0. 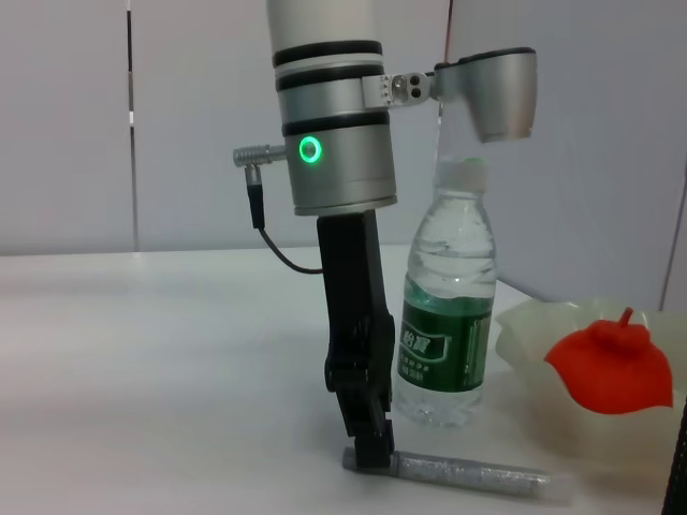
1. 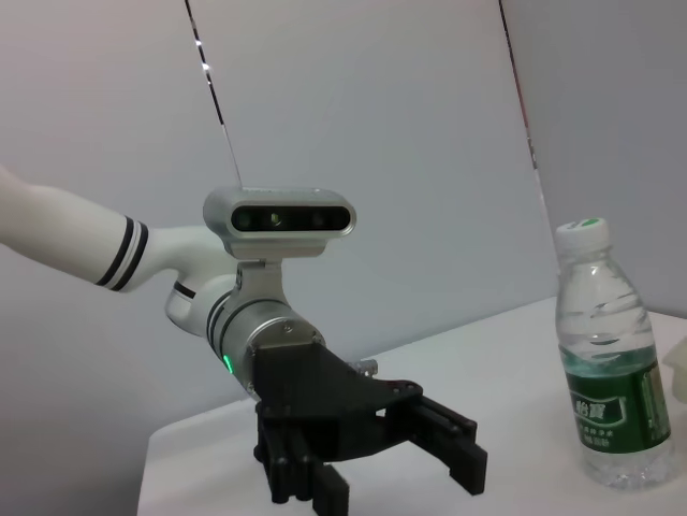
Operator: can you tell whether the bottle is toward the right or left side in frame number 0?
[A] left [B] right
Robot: [B] right
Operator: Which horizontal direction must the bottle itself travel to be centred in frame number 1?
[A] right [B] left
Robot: [B] left
